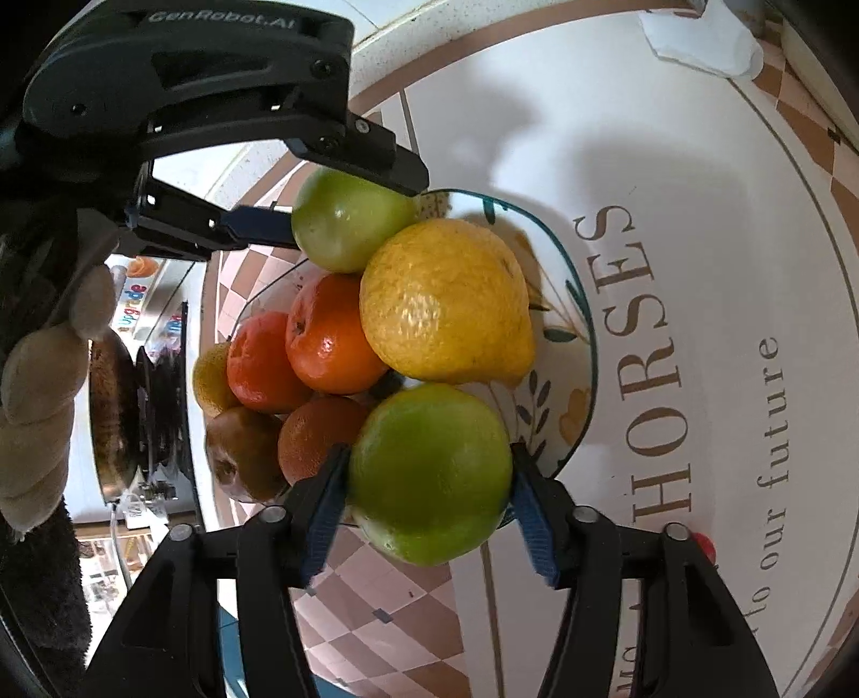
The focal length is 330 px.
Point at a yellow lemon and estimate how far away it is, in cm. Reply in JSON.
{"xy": [443, 289], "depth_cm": 9.4}
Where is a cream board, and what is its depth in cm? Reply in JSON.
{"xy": [648, 163], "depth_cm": 11.2}
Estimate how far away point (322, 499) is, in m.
0.083
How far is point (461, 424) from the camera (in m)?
0.094
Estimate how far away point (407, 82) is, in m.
0.197
